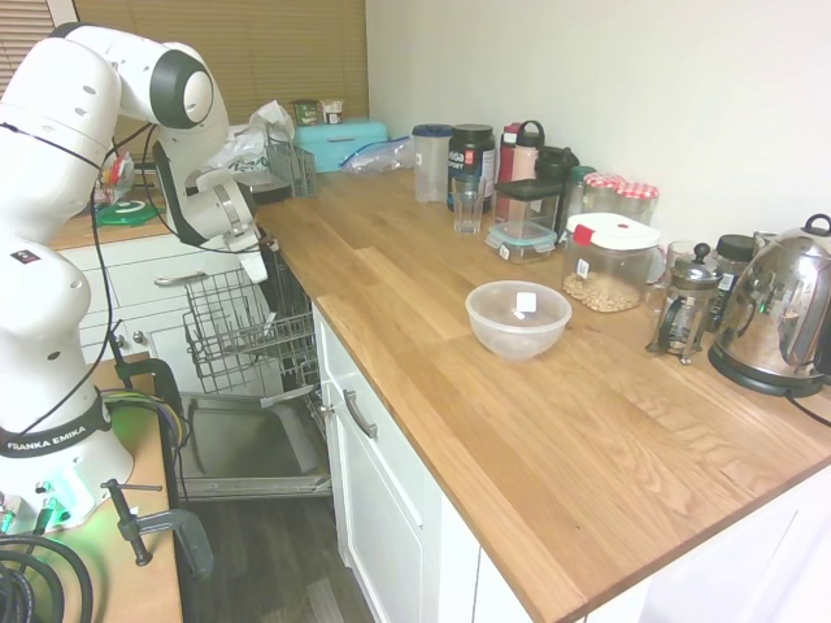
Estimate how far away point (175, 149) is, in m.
0.874
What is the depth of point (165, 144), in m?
0.869
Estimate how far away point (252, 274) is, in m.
1.133
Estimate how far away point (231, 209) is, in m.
1.050
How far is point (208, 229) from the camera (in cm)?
104.8
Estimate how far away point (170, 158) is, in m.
0.889
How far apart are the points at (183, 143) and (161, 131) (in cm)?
3.7
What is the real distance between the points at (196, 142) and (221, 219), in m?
0.207
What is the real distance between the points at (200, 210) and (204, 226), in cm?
3.2
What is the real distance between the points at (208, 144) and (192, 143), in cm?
2.8
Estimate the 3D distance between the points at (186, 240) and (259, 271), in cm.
16.4
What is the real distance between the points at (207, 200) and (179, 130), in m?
0.214
